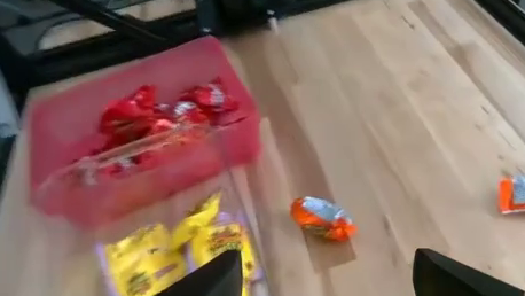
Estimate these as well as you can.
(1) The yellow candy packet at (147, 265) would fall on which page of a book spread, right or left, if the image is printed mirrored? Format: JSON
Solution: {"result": "right"}
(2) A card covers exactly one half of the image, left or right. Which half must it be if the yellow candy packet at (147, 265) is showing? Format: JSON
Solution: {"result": "right"}
